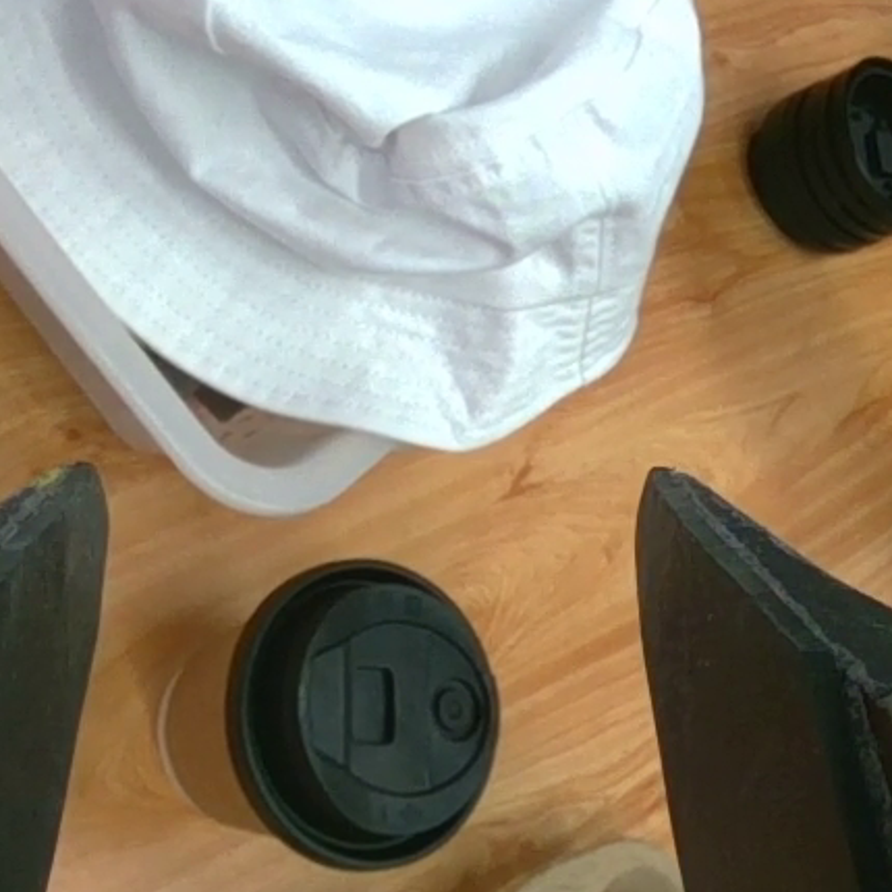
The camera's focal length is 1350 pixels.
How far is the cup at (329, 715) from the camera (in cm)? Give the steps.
True span: about 8.6 cm
Opposite edges: (255, 615), (430, 850)
Span in pixels = sqrt((430 - 255)^2 + (850 - 615)^2) = 293 px
Distance from the camera = focal length * true span / span in pixels = 1350 * 8.6 / 293 = 39.6 cm
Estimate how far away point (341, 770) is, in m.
0.371
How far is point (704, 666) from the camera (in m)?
0.118
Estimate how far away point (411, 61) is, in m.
0.362
